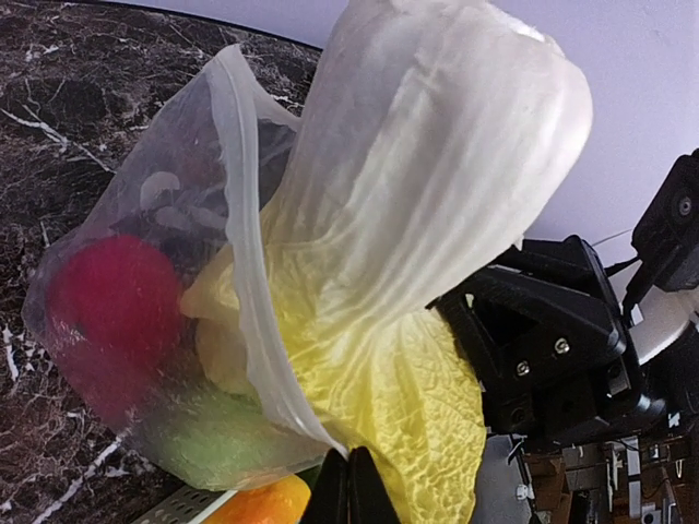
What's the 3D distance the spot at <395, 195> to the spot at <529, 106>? ~1.4 inches.
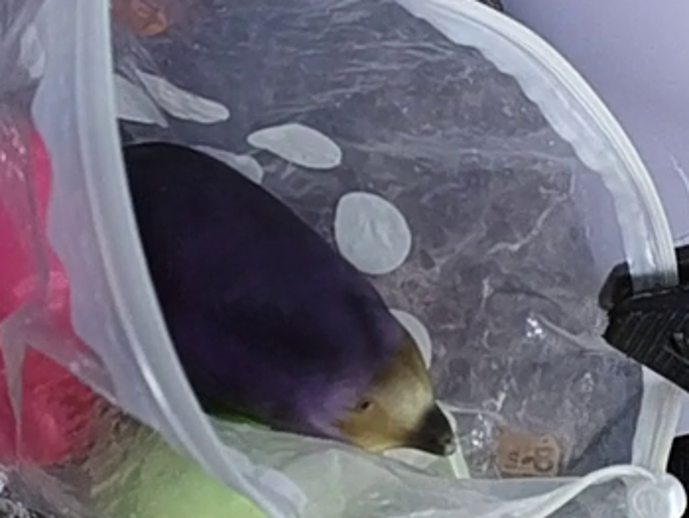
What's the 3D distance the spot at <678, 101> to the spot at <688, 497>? ~16.2 inches.
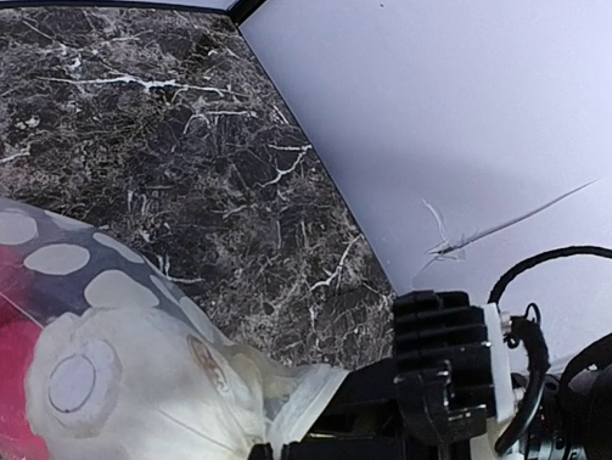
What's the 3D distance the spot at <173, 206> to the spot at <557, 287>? ~25.4 inches.
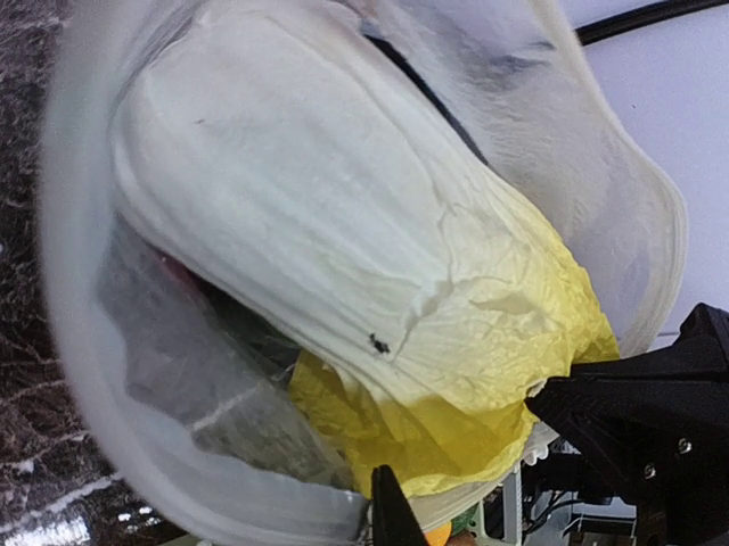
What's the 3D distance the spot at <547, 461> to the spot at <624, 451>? ~18.8 inches.
